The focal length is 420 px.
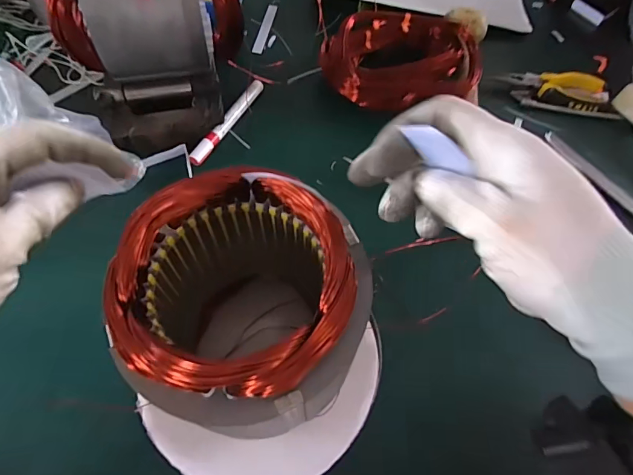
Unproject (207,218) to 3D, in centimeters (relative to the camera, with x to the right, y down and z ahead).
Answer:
(-7.2, -1.3, 27.8)

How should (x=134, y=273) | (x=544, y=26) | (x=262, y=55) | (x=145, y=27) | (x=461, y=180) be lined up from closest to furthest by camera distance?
(x=461, y=180), (x=134, y=273), (x=145, y=27), (x=262, y=55), (x=544, y=26)

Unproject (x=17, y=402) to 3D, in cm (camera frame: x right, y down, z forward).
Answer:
(-31.9, 17.6, 45.1)

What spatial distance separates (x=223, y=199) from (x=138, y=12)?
22.9 cm

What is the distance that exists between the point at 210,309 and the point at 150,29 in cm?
26.8

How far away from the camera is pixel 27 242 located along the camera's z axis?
0.662 feet

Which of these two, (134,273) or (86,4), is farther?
(86,4)

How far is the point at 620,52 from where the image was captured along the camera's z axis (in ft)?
2.090

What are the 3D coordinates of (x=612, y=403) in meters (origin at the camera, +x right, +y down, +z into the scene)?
(0.153, 0.086, 0.218)

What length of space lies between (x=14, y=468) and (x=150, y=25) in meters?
0.472

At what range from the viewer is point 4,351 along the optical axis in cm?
43.8

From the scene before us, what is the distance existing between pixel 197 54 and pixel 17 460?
0.466 metres

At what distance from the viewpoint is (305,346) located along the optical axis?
210 millimetres

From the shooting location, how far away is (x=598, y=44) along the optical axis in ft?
2.106

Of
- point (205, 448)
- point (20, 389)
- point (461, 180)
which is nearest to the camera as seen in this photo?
point (461, 180)

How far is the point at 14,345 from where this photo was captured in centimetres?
44.5

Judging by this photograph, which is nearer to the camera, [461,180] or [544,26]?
[461,180]

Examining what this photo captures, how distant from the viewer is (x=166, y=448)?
0.326m

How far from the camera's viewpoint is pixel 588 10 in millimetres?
699

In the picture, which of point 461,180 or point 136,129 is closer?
point 461,180

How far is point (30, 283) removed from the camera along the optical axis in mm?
455

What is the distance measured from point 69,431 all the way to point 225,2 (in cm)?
49.8

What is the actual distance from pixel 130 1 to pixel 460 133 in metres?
0.331
